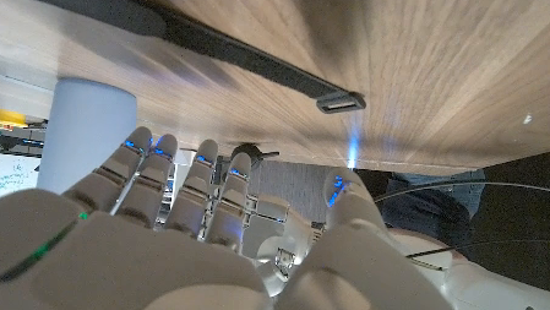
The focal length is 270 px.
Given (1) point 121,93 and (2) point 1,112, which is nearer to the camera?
(1) point 121,93

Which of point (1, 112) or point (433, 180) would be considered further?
point (433, 180)

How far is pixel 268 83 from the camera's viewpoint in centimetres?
18.7

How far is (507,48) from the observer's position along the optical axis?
0.127 m

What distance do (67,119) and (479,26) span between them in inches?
10.00

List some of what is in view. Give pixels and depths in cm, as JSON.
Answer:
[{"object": "cup", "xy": [86, 121], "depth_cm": 19.9}, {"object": "strap", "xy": [173, 28], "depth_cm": 11.9}]

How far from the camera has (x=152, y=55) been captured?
0.497ft

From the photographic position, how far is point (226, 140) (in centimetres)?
50.7

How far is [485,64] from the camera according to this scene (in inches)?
5.57

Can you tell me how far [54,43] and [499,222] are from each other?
5.379 ft

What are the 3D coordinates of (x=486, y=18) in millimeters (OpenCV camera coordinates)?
(70, -42, 108)

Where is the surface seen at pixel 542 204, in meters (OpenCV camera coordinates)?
(1.085, 0.194, 1.340)

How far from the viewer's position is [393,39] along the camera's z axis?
124 millimetres

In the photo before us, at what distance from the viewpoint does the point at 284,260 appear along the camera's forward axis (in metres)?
0.394

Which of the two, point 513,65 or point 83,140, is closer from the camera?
point 513,65

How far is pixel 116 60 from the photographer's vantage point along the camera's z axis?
162 millimetres

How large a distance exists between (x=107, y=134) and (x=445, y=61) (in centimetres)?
22.8
